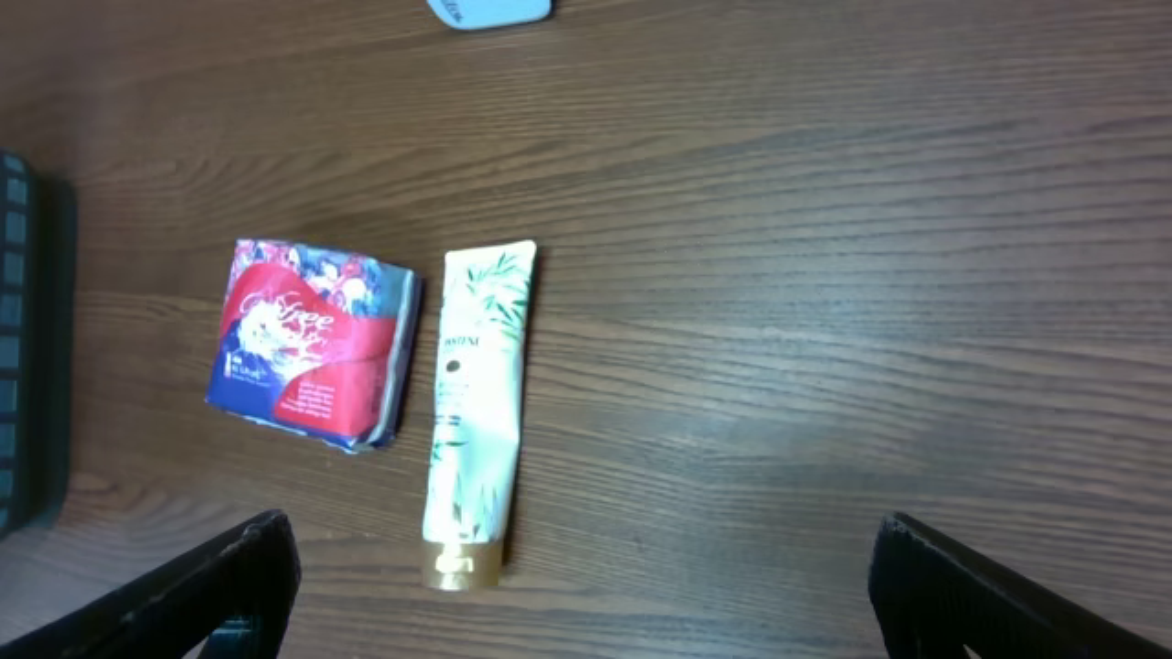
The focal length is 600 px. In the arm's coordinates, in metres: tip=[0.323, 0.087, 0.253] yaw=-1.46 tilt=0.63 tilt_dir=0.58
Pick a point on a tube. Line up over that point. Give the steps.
Tube: pixel (489, 271)
Spot straight below the gripper: (724, 442)
Error right in the image ≈ -0.144 m
Error up in the image ≈ 0.105 m
Image right, in the arm's axes = (cos(yaw), sin(yaw)) = (cos(-1.46), sin(-1.46)) = (0.111, -0.994)
Image up, in the arm's axes = (-sin(yaw), cos(yaw)) = (0.994, 0.111)
Move = error right × image right + error up × image up = -0.144 × (0.111, -0.994) + 0.105 × (0.994, 0.111) = (0.088, 0.155) m
New position = tip + move = (0.323, 0.087) + (0.088, 0.155) = (0.411, 0.242) m
Length of the move = √(0.088² + 0.155²) = 0.178 m
Lined up to begin with (within 0.02 m)? 0.178 ≥ 0.02, so no
